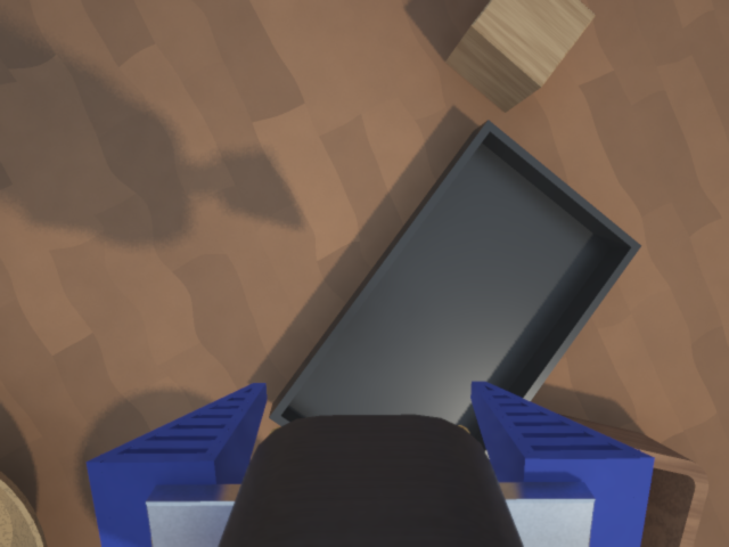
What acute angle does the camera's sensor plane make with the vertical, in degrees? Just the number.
83
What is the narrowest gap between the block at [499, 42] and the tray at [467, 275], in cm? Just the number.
1.8
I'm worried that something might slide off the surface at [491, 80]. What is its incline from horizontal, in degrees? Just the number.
90
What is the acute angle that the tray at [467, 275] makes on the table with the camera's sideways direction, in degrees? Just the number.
53
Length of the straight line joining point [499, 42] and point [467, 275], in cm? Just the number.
10.9
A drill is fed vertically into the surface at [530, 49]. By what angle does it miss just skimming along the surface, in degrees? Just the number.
90
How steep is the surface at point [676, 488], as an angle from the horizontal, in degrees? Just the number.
90
